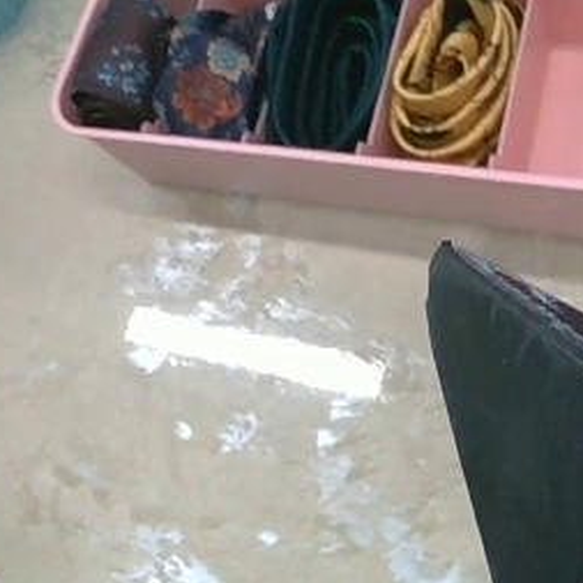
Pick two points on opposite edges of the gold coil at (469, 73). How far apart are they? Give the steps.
Physical size: about 5.3 cm
Endpoints: (395, 59), (510, 81)
Size in the image = sqrt((510 - 395)^2 + (81 - 59)^2) = 117 px
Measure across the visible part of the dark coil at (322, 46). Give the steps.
Physical size: about 6.0 cm
Endpoints: (267, 33), (386, 62)
Size in the image = sqrt((386 - 267)^2 + (62 - 33)^2) = 122 px
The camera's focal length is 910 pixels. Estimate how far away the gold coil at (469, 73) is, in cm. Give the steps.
Distance from the camera = focal length * physical size / size in the image = 910 * 5.3 / 117 = 41.2 cm
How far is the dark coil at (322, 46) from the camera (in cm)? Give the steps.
Distance from the camera = focal length * physical size / size in the image = 910 * 6.0 / 122 = 44.8 cm
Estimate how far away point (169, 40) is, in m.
0.485
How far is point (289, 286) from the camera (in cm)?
48.7
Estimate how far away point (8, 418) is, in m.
0.530
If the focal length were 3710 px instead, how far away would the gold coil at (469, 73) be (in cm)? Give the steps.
Distance from the camera = focal length * physical size / size in the image = 3710 * 5.3 / 117 = 168.1 cm
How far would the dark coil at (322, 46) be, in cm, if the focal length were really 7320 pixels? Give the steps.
Distance from the camera = focal length * physical size / size in the image = 7320 * 6.0 / 122 = 360.0 cm
